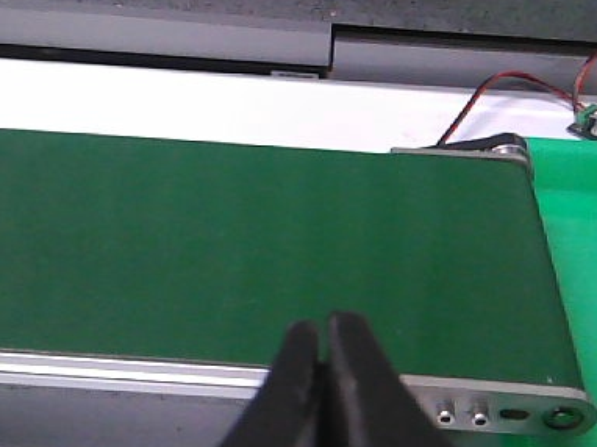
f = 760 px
> If I'm looking through this camera, how far away is point <414, 50>? (Unit: mm) Just the number.
554
> If I'm looking through this camera, how far away is point <333, 111>? (Unit: mm) Just the number.
545
> If I'm looking through this camera, how far away is point <444, 194>? (Unit: mm) Just the number.
390
> If I'm looking through this camera, how far away is point <316, 7>? (Unit: mm) Just the number.
523
> If I'm looking through this camera, how far away is point <425, 283>? (Unit: mm) Just the number.
348
> If I'm looking through this camera, how far away is point <100, 388>? (Unit: mm) Just the number.
324
> Estimate how far from the lens point <594, 110> is. (Unit: mm) Just the number.
526
> distance point <425, 283> and point <444, 194>
(Unit: mm) Just the number.
62
